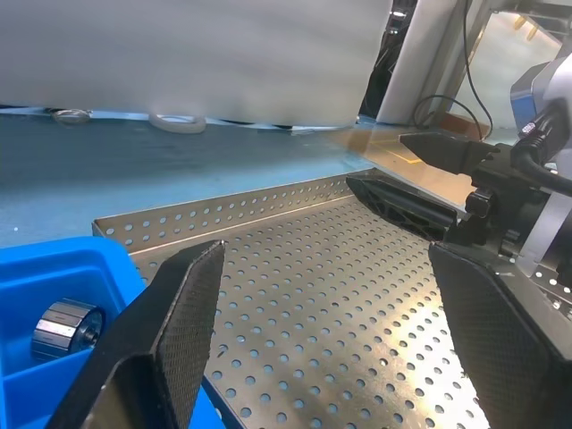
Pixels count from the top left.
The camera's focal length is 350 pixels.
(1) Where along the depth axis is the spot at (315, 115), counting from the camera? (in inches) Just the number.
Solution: 30.9
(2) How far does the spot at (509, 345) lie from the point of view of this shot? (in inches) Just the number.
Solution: 2.7
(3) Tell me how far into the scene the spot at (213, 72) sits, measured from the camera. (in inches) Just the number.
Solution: 23.4
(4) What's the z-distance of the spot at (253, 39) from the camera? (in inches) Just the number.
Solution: 23.6
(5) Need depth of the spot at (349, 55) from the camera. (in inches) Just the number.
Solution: 29.8
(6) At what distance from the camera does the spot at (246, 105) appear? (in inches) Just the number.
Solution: 26.3
